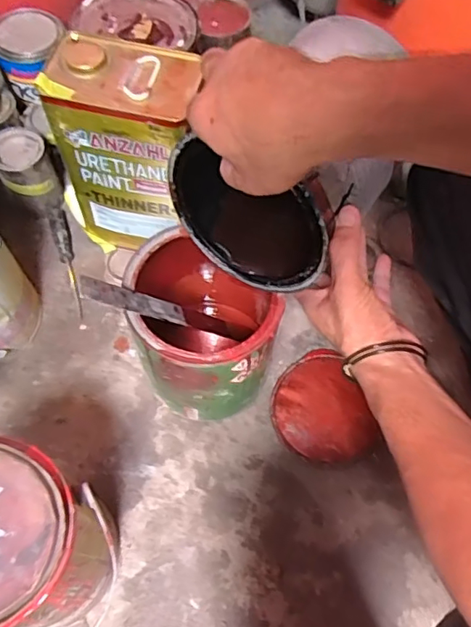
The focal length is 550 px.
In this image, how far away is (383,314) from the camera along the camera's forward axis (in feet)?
1.419

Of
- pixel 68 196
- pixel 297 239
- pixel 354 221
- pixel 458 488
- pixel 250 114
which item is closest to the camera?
pixel 458 488

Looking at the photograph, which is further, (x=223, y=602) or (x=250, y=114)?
(x=223, y=602)

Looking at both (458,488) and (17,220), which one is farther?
(17,220)

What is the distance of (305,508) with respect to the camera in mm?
640

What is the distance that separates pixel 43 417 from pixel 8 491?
0.245 m

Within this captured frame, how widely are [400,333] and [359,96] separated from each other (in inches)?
7.62

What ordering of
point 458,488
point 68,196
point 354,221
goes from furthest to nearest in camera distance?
point 68,196 > point 354,221 > point 458,488

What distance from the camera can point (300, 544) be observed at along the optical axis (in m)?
0.620

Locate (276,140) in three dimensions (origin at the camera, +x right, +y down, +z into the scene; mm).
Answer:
(25, -102, 340)

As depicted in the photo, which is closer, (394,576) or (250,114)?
(250,114)

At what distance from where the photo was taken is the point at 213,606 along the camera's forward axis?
586mm

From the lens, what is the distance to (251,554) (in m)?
0.614

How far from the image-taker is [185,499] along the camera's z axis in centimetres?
64.5

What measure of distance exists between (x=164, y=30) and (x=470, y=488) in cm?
64.7

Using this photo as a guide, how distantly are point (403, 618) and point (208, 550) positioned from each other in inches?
9.20

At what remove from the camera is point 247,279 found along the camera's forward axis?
55.2 cm

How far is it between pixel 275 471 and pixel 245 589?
14.2 cm

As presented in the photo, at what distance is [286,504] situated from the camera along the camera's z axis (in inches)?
25.30

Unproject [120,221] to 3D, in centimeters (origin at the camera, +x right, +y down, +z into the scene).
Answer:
(-14.7, -11.6, 73.1)

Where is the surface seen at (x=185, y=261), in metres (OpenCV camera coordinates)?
(-0.057, -0.058, 0.649)

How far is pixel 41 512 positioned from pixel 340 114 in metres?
0.368

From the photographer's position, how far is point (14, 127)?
2.506ft
